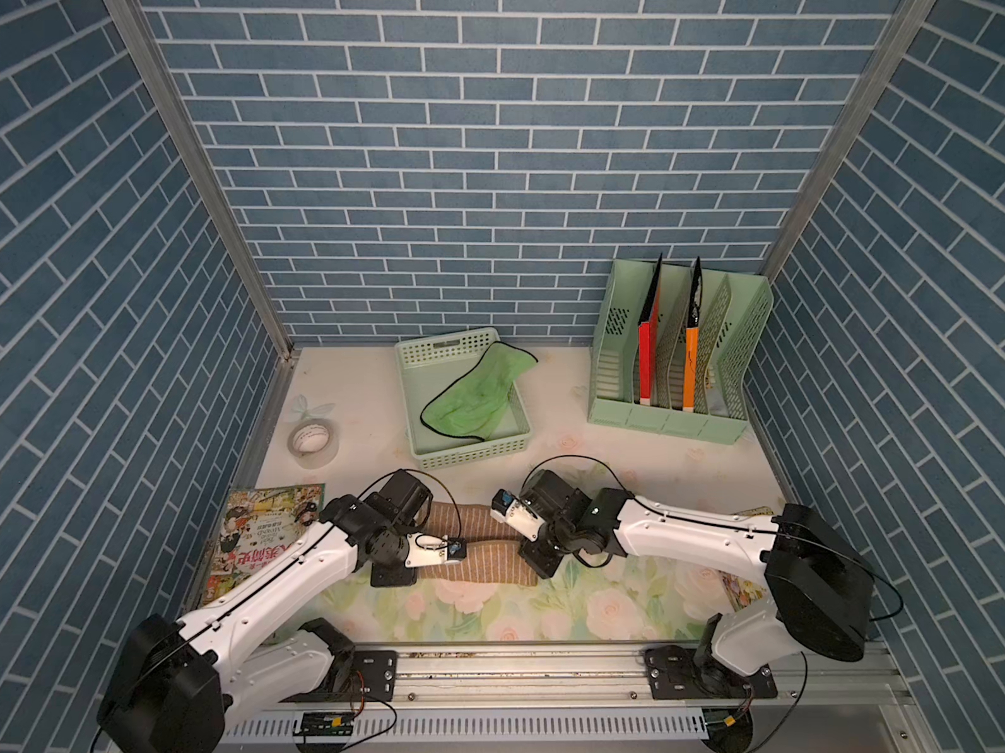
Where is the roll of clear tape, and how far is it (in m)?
(311, 443), 1.025 m
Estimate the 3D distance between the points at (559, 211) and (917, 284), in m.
0.61
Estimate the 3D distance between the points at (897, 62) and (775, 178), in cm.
22.4
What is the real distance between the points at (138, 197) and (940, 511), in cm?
132.6
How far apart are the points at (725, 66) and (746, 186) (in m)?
0.25
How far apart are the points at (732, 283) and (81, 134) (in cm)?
115.5
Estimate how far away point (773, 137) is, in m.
0.88
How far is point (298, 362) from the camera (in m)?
1.21
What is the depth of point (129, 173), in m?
0.73
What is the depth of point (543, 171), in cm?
89.4
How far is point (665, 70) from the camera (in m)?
0.78
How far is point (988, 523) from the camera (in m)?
0.62
